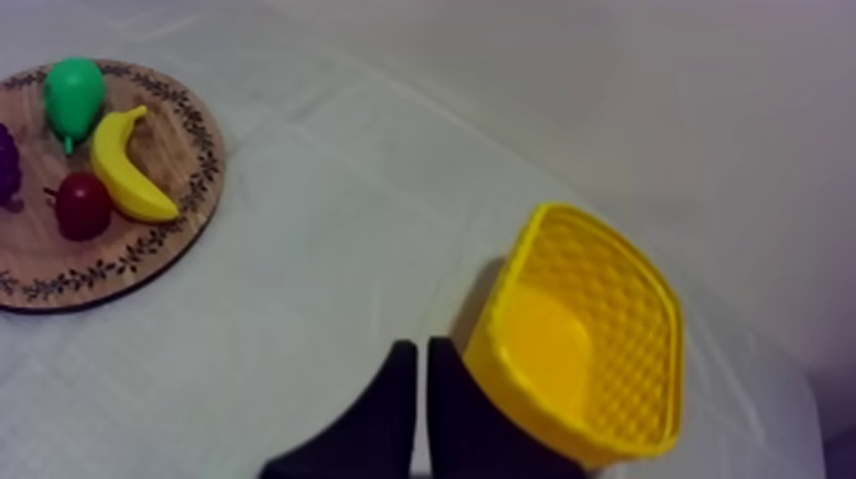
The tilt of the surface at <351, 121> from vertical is 90 degrees.
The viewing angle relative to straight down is 46 degrees.
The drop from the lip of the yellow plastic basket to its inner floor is 10 cm.
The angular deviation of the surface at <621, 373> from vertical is 19 degrees.
